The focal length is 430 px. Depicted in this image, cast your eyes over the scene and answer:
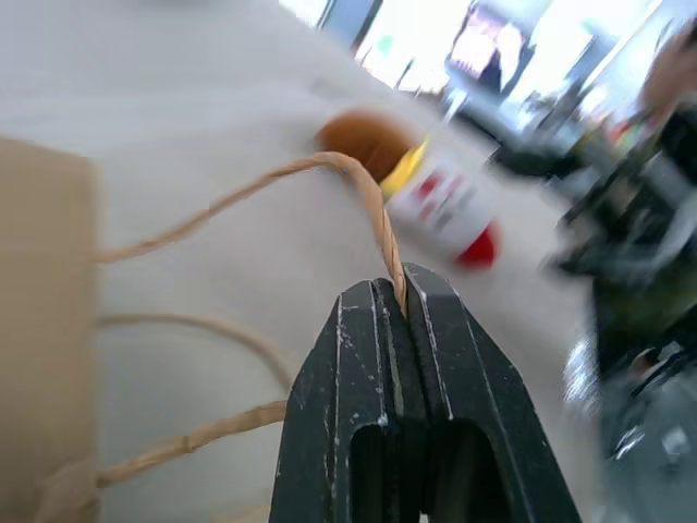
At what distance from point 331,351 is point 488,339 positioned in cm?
2.5

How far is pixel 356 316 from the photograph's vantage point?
0.239ft

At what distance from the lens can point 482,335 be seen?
6.9 centimetres

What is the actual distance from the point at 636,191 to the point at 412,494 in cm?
25.0

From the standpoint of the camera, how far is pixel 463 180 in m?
0.34

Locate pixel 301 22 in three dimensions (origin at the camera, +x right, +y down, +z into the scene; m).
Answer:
(-0.075, -0.383, 0.682)

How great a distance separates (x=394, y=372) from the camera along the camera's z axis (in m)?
0.06

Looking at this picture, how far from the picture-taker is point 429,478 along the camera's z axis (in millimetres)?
62

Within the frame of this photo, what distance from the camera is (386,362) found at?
0.07m

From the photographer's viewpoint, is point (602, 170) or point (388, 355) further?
point (602, 170)

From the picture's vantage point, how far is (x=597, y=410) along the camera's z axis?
31.3 centimetres

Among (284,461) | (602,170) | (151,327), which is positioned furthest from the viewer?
(602,170)

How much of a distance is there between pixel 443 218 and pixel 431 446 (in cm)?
29.1

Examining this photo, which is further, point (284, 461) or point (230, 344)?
point (230, 344)

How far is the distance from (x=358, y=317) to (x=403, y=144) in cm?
31.8

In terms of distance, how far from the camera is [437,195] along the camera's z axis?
0.34 meters

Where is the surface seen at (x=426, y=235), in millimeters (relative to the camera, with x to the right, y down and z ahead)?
(63, -22, 349)

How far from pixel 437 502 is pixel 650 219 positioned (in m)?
0.24

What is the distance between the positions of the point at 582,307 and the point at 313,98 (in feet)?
1.15

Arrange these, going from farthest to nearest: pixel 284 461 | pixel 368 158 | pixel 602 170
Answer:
pixel 368 158
pixel 602 170
pixel 284 461

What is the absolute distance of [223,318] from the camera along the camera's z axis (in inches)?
7.64

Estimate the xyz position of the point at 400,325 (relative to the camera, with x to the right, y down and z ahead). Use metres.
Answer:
(0.009, 0.010, 0.073)

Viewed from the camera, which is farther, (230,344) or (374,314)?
(230,344)
